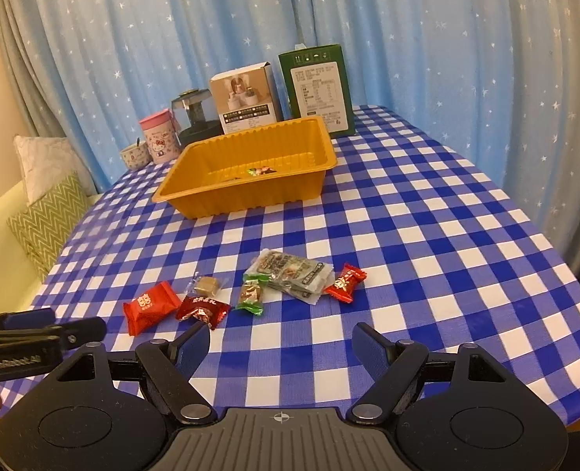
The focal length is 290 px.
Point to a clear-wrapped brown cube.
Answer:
[206, 284]

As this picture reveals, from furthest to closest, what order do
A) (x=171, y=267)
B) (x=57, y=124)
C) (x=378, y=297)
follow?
(x=57, y=124) > (x=171, y=267) > (x=378, y=297)

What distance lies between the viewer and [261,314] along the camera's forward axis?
0.906 feet

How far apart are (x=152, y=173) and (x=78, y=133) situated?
89.0 centimetres

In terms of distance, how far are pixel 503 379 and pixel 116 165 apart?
1.522 m

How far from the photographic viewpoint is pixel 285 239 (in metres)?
0.364

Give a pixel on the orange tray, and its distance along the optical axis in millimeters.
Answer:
[243, 194], 409 millimeters

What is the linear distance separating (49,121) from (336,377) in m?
1.824

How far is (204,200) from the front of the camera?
413mm

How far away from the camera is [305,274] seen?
0.920 feet

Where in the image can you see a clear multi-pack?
(294, 274)

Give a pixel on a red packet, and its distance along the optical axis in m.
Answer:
[150,306], 0.281 m

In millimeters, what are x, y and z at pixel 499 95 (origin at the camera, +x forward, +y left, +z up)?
(691, -677, 469)

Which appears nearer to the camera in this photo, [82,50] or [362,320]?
[362,320]

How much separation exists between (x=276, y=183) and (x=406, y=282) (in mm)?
216

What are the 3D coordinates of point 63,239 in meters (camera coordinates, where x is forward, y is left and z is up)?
(1.015, 1.000, 0.001)

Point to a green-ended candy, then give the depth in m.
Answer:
(251, 295), 0.278 m

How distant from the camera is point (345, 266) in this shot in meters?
0.284

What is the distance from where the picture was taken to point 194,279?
1.075 feet

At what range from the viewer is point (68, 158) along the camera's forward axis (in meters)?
1.130

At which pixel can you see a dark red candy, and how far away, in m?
(202, 312), 0.273 m

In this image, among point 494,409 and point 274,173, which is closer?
point 494,409

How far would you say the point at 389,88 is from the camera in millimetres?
796
